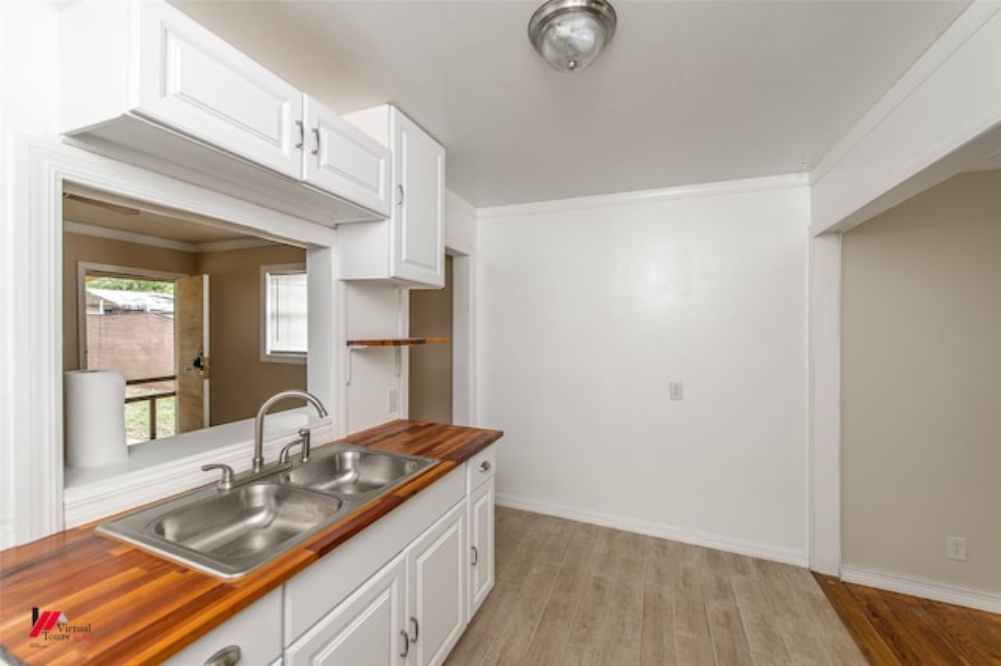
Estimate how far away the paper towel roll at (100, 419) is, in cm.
119.1
